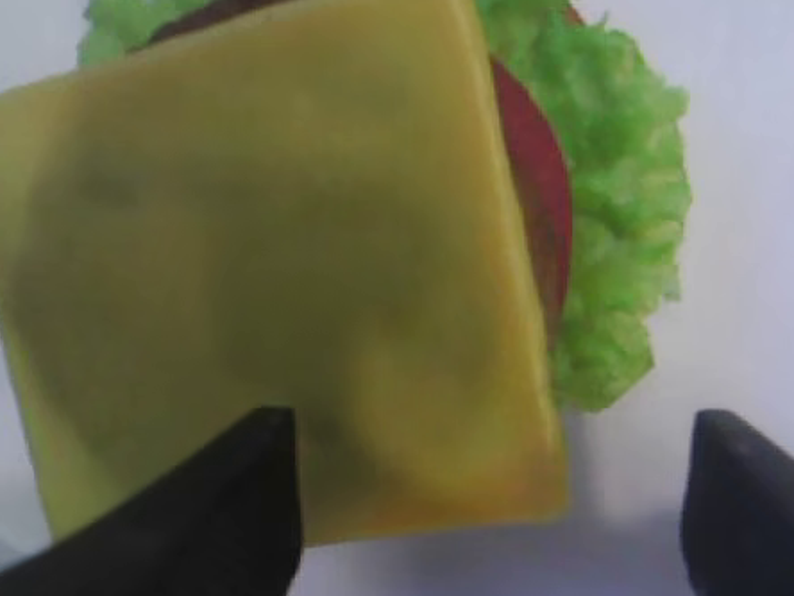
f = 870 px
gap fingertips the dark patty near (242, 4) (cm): 8.2
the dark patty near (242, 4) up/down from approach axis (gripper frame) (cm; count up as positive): 6.0
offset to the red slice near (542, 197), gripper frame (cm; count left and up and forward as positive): -0.8, 3.2, 2.8
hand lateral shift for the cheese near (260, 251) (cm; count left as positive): 3.6
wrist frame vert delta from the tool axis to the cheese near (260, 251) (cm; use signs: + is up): 2.5
